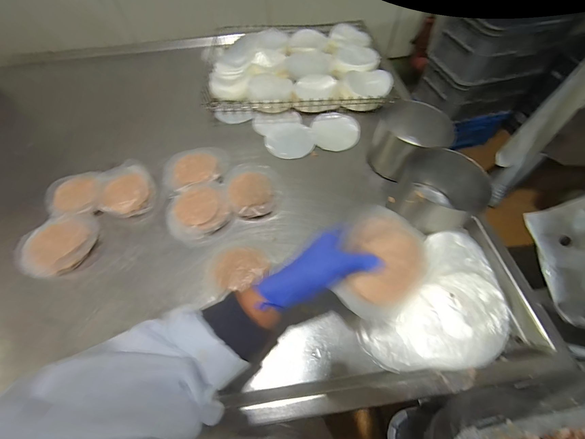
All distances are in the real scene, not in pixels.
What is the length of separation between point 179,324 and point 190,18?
199.7 centimetres

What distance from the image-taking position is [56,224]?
0.500 m

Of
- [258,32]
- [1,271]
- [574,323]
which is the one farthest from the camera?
[258,32]

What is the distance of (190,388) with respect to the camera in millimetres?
255

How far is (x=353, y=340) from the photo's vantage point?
0.417 m

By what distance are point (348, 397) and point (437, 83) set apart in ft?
5.363

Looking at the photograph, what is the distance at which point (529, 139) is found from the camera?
119.2cm

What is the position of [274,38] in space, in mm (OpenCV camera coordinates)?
(-57, -588, 835)

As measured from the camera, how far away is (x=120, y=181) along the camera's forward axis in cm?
55.7

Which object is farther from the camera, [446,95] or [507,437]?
[446,95]

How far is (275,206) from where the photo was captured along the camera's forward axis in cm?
53.3

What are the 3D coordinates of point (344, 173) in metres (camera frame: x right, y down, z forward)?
(0.119, -0.106, 0.593)

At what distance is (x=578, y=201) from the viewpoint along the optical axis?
70.2cm

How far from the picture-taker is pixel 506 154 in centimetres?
133.0

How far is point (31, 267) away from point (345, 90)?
775 millimetres

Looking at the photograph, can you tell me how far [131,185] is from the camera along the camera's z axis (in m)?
0.553

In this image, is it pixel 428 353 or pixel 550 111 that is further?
pixel 550 111

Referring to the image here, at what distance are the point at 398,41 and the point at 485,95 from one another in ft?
2.846

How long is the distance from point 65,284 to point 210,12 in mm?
1861

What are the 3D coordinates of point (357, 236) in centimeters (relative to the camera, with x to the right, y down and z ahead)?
(7.9, 2.0, 31.1)

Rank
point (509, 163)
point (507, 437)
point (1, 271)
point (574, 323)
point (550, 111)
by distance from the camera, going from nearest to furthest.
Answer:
point (507, 437)
point (1, 271)
point (574, 323)
point (550, 111)
point (509, 163)

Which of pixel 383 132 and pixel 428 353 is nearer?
pixel 428 353

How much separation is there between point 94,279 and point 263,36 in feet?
2.752
